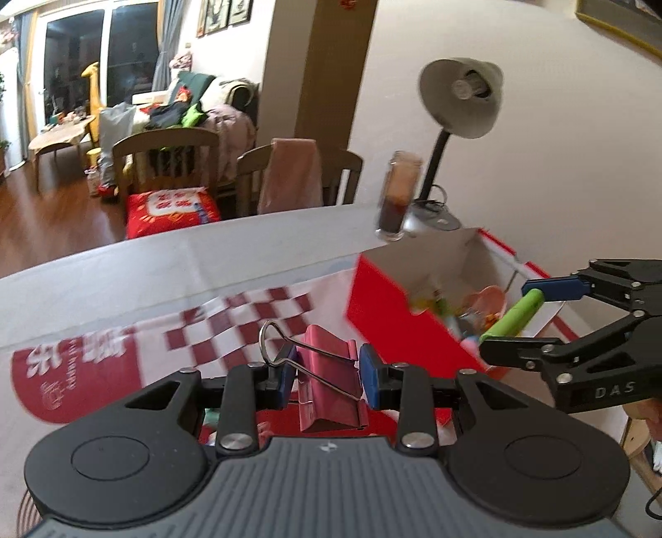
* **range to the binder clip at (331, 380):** 0.136 m.
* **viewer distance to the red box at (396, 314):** 0.331 m.
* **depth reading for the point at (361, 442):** 0.058 m.
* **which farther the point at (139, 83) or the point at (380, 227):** The point at (139, 83).
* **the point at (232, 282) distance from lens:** 0.447 m.
